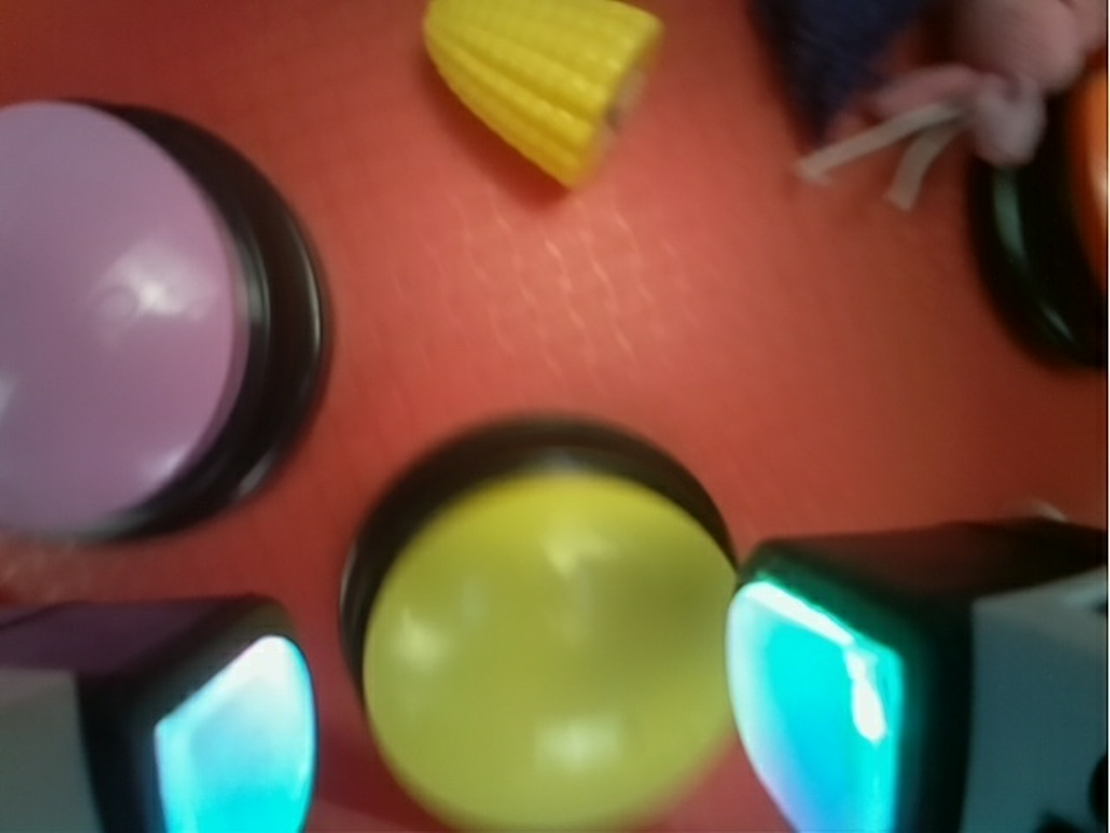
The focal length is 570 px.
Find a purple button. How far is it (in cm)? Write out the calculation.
Pixel: (122, 282)
Edge pixels: (124, 122), (124, 511)
Span in pixels = 511 − 122 = 389 px
True span ≈ 6.0 cm
Distance = focal length × true span ÷ span in pixels = 570 × 6.0 ÷ 389 = 8.8 cm
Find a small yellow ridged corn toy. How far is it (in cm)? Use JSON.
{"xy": [548, 70], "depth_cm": 9.3}
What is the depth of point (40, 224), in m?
0.079
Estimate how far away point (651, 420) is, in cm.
12.8
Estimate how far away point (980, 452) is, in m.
0.140
